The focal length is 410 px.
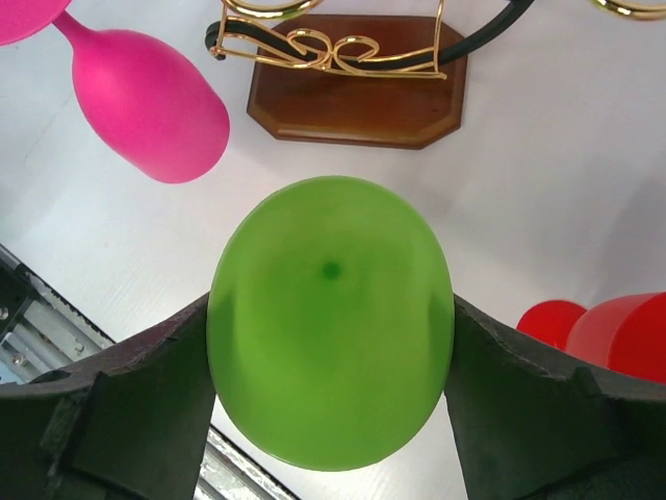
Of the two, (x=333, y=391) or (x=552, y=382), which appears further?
(x=333, y=391)

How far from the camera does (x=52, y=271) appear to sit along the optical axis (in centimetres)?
43.8

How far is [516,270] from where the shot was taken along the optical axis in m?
0.368

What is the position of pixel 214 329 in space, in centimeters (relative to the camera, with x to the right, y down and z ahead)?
(-3.5, 2.3, 11.9)

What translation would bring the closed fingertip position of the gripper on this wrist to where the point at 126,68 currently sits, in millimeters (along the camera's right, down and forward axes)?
(-113, -116, 70)

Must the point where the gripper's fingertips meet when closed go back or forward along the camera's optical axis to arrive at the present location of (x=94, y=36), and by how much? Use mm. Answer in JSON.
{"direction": "forward", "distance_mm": 57}

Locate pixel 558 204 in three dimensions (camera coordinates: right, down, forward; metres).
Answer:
(0.204, -0.041, 0.371)

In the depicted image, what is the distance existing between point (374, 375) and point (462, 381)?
0.025 metres

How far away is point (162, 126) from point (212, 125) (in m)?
0.042

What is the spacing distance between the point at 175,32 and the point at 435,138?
0.320 m

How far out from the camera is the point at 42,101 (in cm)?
47.4

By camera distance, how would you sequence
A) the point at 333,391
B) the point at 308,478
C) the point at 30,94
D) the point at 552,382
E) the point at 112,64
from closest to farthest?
the point at 552,382 → the point at 333,391 → the point at 112,64 → the point at 308,478 → the point at 30,94

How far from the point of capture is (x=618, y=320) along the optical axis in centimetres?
20.2

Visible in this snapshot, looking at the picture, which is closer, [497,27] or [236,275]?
[236,275]

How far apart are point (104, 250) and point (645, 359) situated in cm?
46.6

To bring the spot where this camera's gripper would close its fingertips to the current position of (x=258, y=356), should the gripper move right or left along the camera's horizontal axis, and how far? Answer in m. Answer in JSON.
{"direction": "left", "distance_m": 0.020}

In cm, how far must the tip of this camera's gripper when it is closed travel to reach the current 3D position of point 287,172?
28.7

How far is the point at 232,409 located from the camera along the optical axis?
11.9 centimetres

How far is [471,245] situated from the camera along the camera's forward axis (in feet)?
1.238

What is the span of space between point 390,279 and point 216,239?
0.328 m

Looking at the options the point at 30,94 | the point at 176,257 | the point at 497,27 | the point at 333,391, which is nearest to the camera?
the point at 333,391

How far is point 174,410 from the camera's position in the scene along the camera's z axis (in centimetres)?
9.3

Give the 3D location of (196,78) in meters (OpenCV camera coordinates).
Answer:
(-0.090, -0.110, 0.260)

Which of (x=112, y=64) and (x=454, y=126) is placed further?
(x=454, y=126)

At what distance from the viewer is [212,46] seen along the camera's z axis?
33.9 centimetres

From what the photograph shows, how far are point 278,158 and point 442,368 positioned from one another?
338 millimetres

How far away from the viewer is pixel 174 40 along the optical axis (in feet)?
1.505
